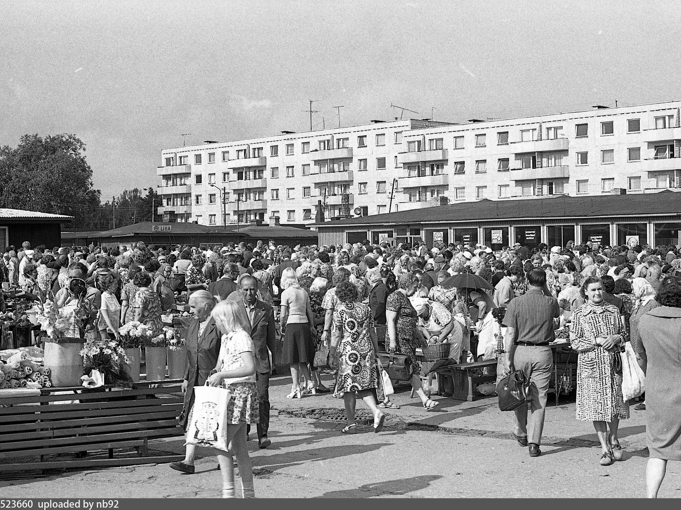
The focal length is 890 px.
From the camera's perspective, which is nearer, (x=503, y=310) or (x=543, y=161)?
(x=503, y=310)

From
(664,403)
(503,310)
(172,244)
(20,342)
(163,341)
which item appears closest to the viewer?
(664,403)

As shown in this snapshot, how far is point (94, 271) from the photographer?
48.9ft

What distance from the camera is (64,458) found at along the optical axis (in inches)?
310

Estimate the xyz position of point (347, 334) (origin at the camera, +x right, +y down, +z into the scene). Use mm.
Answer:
(80, 848, 9462)

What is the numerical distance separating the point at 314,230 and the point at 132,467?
5758 cm

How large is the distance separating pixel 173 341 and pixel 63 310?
5.75ft

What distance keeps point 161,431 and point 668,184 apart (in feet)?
204

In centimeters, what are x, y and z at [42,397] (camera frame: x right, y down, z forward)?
(-258, 123, 762)

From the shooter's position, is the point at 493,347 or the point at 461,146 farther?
the point at 461,146

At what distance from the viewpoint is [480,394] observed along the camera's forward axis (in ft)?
37.9

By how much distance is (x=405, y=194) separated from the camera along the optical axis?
79.8 metres

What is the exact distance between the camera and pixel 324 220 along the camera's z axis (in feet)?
244

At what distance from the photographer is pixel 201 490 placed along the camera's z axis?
704 centimetres

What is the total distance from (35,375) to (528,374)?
4512 millimetres

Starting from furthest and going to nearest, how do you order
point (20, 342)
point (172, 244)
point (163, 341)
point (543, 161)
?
point (543, 161)
point (172, 244)
point (20, 342)
point (163, 341)

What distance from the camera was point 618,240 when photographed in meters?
41.3

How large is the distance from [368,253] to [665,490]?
15.4 m

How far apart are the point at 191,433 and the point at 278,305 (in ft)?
34.4

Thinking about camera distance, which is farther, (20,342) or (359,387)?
(20,342)

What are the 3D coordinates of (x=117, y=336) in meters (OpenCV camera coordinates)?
(-2.21, 0.81, 8.74)

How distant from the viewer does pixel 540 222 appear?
43086 millimetres

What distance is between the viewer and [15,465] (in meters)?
7.35
